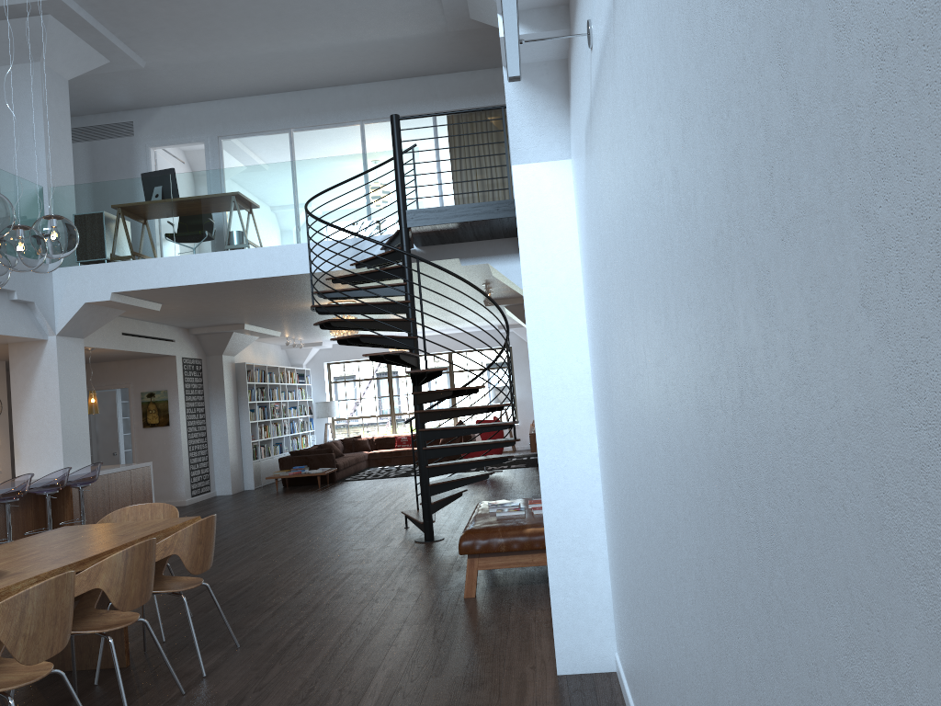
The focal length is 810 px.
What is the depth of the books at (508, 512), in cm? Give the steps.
Edge pixels: (495, 512), (525, 510)
Physical span ≈ 23.7 cm
Span in pixels = √((525 − 495)² + (512 − 510)²) = 30 px
Depth = focal length × physical span ÷ span in pixels = 810 × 23.7 ÷ 30 = 639.9 cm
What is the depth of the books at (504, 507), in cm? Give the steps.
Edge pixels: (488, 508), (522, 506)
Physical span ≈ 27.5 cm
Span in pixels = √((522 − 488)² + (508 − 506)²) = 34 px
Depth = focal length × physical span ÷ span in pixels = 810 × 27.5 ÷ 34 = 655.1 cm
